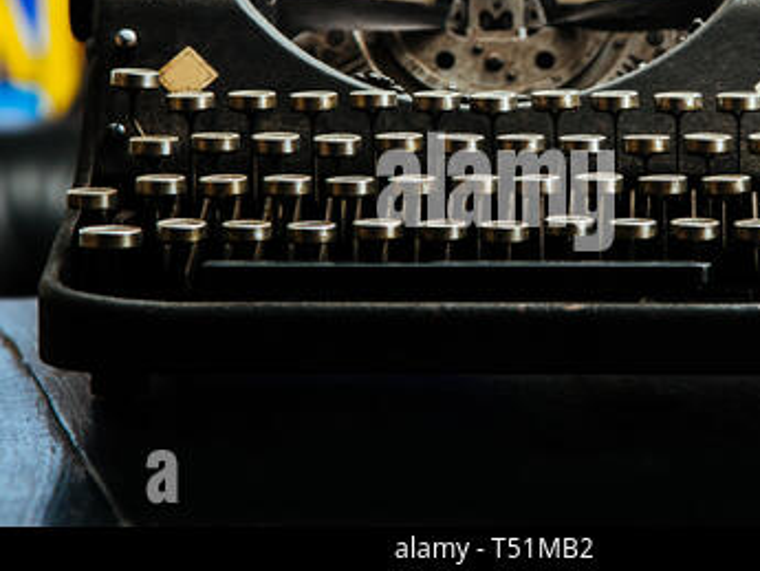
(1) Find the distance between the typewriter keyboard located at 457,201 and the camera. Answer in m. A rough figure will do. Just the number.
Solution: 0.69
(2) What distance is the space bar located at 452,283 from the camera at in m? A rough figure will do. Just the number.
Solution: 0.66
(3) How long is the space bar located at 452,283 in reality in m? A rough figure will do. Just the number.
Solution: 0.15
